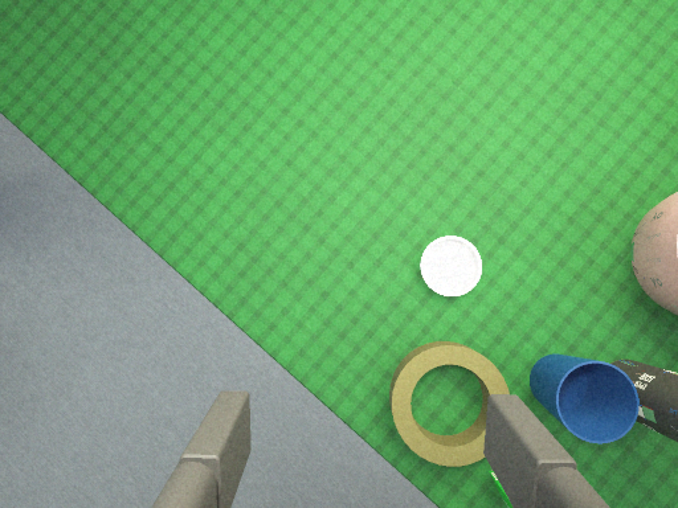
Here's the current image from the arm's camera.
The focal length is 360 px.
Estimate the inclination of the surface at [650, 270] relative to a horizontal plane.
79 degrees
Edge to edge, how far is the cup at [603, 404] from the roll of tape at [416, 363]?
2.7 centimeters
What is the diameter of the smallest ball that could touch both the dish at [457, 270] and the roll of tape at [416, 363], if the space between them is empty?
4.6 centimeters
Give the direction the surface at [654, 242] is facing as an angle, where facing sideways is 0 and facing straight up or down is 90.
8 degrees
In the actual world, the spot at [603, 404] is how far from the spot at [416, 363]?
17.3 centimeters
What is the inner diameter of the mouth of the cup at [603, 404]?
6.4 centimeters
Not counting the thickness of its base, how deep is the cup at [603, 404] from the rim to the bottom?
5.5 centimeters
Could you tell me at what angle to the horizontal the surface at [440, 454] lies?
0 degrees
